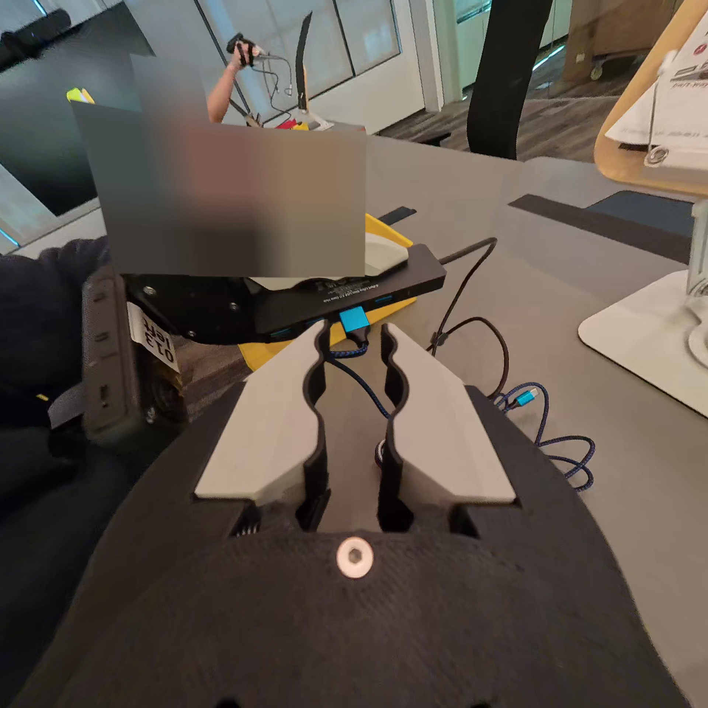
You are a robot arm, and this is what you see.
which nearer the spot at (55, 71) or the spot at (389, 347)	the spot at (389, 347)
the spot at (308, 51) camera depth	3.78 m
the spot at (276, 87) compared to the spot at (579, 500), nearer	the spot at (579, 500)
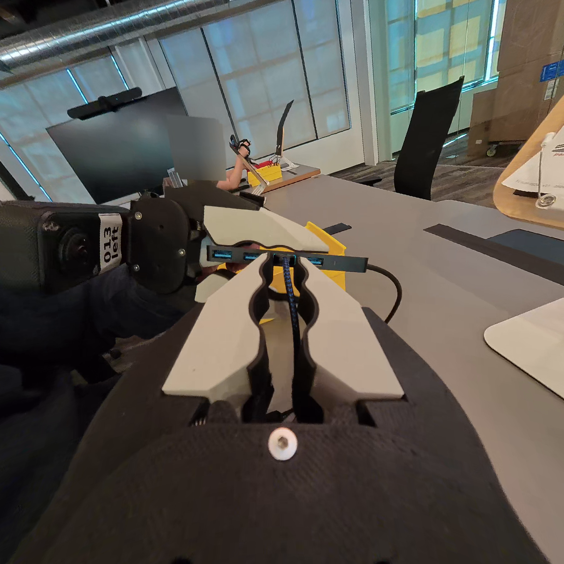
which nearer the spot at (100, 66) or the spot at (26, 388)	the spot at (26, 388)
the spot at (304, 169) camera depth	2.04 m
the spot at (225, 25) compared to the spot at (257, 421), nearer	the spot at (257, 421)
